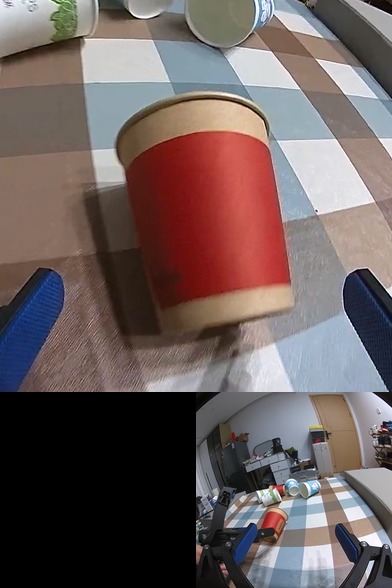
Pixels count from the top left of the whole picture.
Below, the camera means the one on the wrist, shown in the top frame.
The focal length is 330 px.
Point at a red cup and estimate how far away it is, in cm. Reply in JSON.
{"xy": [206, 209], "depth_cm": 10.9}
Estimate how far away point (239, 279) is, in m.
0.10
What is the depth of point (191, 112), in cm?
11.9
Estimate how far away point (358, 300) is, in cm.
9.4
